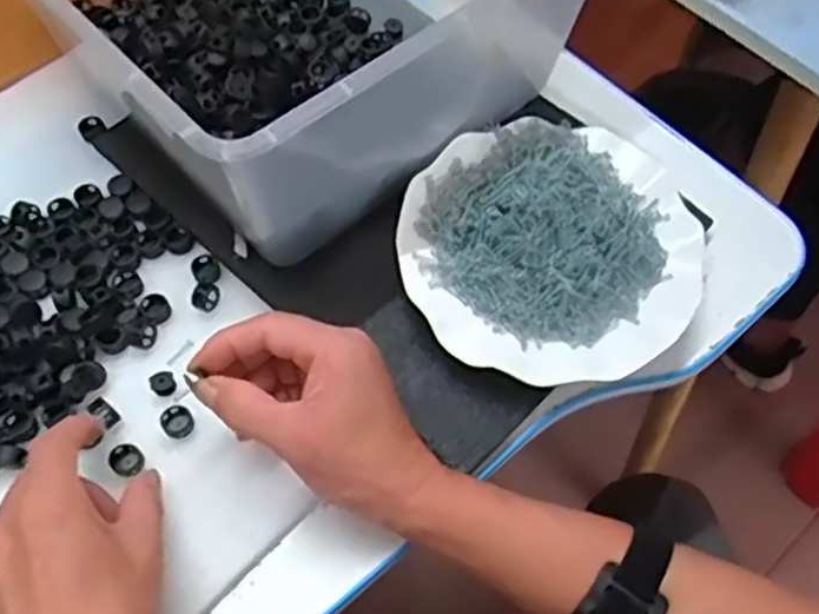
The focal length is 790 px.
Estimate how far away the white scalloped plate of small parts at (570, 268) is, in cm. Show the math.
Edge pixels: (395, 247), (705, 247)
True size: about 18.7 cm
Size in pixels = 705 - 395 = 310 px
Depth = focal length * true size / size in pixels = 790 * 18.7 / 310 = 47.7 cm
